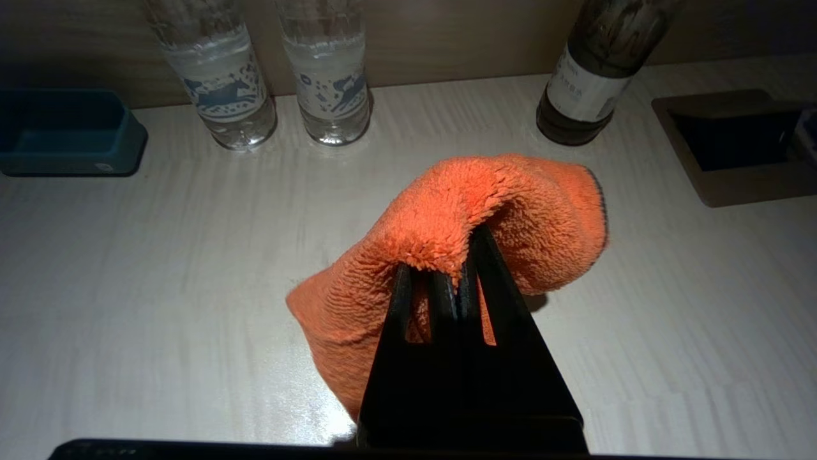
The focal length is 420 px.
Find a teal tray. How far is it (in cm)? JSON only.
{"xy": [64, 131], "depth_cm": 38.0}
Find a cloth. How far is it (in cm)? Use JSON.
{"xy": [510, 211], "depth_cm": 13.5}
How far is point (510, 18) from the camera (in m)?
0.377
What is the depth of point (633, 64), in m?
0.319
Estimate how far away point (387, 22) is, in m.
0.359
